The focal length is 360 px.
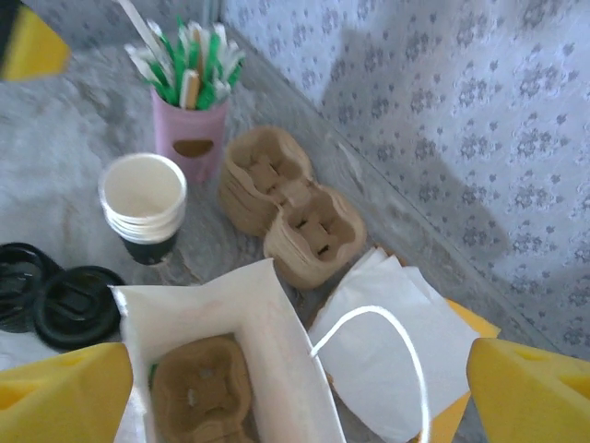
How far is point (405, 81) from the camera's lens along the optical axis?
2.025 ft

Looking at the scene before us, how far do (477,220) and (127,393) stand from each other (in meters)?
0.66

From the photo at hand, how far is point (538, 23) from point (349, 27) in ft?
0.99

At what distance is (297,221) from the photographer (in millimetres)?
483

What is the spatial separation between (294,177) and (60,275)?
0.984 ft

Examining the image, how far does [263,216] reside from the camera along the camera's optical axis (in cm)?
48.1

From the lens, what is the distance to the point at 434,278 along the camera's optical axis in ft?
2.07

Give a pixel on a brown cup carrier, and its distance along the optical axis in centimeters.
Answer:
[198, 392], 42.3 centimeters

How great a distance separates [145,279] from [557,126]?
60.3cm

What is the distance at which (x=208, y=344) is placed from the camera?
16.73 inches

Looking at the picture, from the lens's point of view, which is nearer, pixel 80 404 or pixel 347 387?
pixel 80 404

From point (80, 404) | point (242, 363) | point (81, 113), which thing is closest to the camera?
point (80, 404)

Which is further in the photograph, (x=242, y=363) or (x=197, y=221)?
(x=197, y=221)

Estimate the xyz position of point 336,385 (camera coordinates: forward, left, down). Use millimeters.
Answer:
(443, -49, 202)

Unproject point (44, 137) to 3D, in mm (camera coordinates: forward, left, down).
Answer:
(568, 401, -134)

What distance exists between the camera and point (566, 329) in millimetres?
615

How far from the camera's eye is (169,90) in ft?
1.46

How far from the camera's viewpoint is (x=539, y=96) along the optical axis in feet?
1.59
